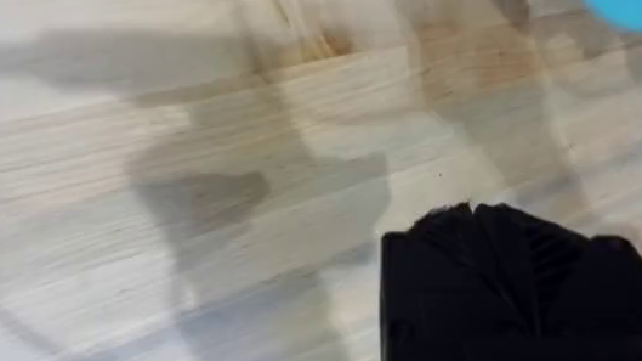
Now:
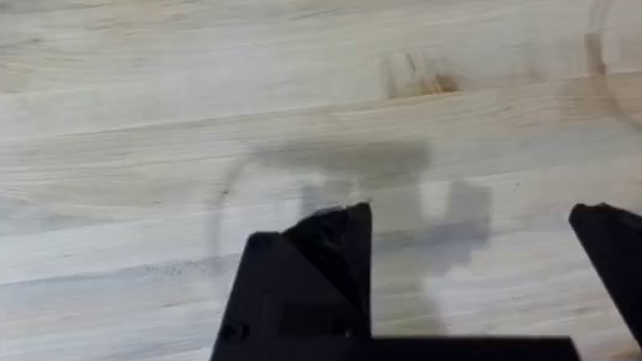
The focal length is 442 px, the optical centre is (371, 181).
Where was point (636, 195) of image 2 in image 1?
[562, 164]
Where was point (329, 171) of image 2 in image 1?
[168, 205]
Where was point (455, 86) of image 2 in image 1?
[351, 46]
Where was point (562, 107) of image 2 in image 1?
[486, 66]
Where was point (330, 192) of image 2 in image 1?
[176, 238]
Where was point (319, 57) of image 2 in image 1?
[111, 5]
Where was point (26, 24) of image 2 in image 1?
out of view
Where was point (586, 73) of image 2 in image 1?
[509, 17]
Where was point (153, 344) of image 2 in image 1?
out of view
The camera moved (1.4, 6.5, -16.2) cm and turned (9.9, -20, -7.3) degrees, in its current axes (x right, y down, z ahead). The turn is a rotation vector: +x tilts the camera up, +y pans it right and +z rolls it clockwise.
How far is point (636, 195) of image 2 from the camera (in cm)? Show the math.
In image 1: (562, 164)
Lens distortion: small
Corrected for the turn = (562, 164) rotated by (-9.9, 20, 7.3) degrees = (789, 290)
Shift in x = 789 - 636 = 153 px
Pixels from centre = 789 - 371 = 418 px
Depth = (focal length · move right - pixels from centre · move ahead) / shift = (442 · 1.4 - 418 · (-16.2)) / 153 = (618.8 - (-6771.6)) / 153 = 7390.4 / 153 = 48.3 cm
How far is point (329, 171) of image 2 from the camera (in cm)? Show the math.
In image 1: (168, 205)
Lens distortion: small
Corrected for the turn = (168, 205) rotated by (-9.9, 20, 7.3) degrees = (327, 263)
Shift in y = 263 - 171 = 92 px
Pixels from centre = 263 - 181 = 82 px
Depth = (focal length · move down - pixels from centre · move ahead) / shift = (442 · 6.5 - 82 · (-16.2)) / 92 = (2873 - (-1328.4)) / 92 = 4201.4 / 92 = 45.7 cm
